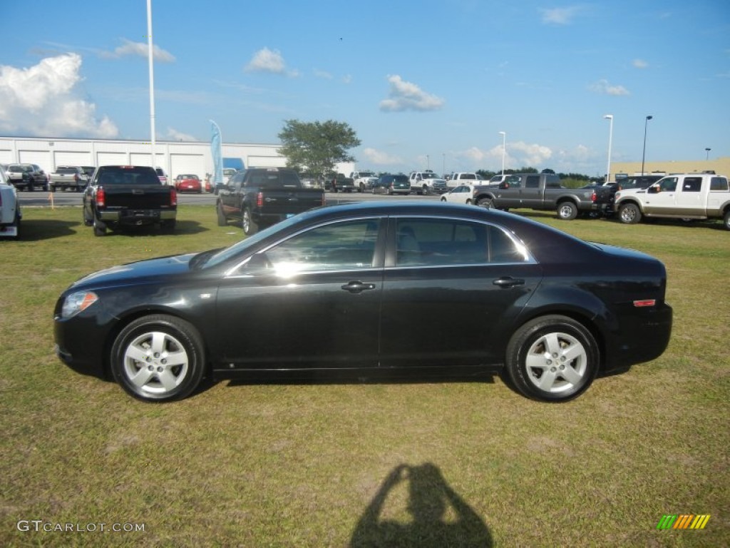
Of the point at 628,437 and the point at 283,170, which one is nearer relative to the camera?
the point at 628,437

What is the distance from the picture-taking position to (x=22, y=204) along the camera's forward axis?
25375 mm

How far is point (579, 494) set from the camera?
10.1 ft

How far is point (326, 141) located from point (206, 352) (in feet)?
208

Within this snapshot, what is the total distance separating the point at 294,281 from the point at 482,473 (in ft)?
6.01

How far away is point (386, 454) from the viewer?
350 cm

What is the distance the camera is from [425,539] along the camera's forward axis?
272 centimetres

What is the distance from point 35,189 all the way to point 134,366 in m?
43.7

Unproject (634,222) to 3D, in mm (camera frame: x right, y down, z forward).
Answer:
(10500, -1984, 22047)

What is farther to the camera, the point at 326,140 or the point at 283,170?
the point at 326,140

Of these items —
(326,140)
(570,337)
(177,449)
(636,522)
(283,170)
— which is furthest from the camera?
(326,140)

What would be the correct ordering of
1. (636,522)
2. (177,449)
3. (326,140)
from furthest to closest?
(326,140)
(177,449)
(636,522)

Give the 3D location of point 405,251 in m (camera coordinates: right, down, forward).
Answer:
(0.31, -0.17, 4.28)

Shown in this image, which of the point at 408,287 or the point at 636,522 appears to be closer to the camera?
the point at 636,522

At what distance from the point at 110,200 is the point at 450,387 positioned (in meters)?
11.7

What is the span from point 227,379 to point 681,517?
2987mm

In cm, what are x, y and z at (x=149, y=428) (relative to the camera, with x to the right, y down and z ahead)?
(-145, 104, 381)

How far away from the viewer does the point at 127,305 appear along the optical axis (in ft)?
13.4

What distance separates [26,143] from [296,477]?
7006 centimetres

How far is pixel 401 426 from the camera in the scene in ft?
12.8

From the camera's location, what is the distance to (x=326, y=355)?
4148mm

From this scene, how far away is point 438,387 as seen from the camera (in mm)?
4605

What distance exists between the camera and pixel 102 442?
361cm
